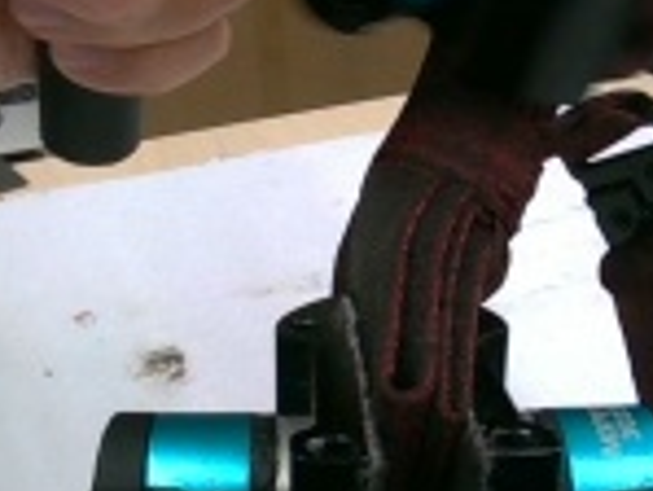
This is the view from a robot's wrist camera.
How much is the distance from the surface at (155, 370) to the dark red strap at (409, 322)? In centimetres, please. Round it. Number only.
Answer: 28
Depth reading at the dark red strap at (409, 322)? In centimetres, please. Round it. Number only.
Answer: 10
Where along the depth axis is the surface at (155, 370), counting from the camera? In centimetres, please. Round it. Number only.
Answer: 37
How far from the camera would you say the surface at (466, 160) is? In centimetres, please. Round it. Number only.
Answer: 10
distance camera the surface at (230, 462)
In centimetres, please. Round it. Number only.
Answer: 9
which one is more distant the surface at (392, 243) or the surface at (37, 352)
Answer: surface at (37, 352)
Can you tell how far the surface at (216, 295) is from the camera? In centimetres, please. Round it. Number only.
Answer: 41
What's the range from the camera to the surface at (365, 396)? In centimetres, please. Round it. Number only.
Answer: 9
